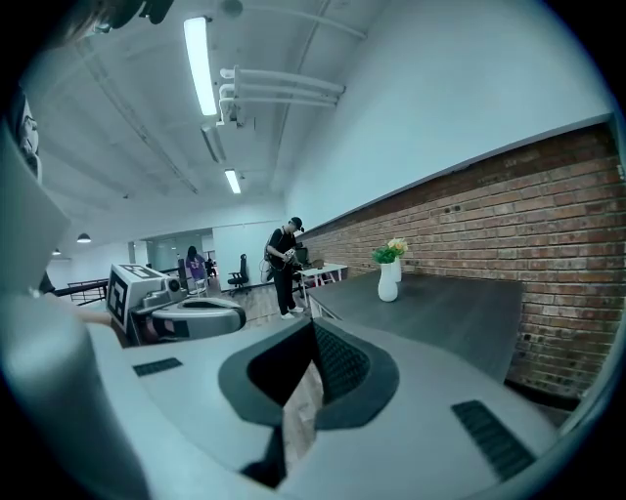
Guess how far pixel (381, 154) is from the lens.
approximately 1.031 meters
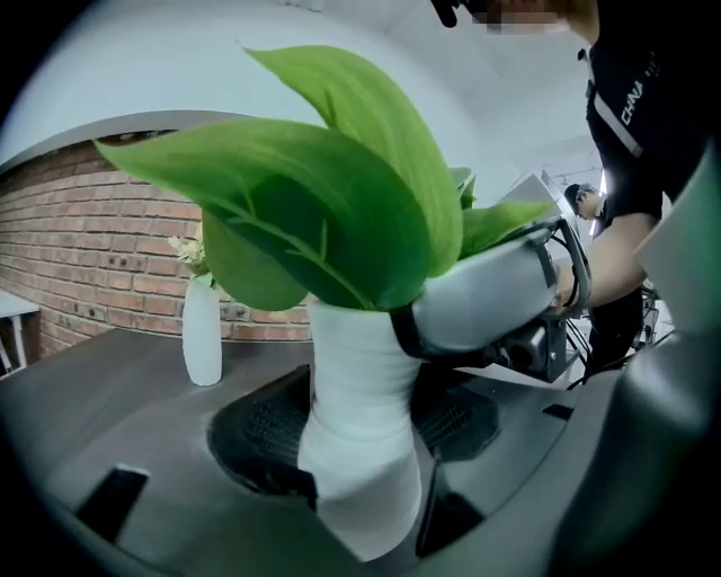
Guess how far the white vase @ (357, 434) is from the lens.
approximately 0.062 meters
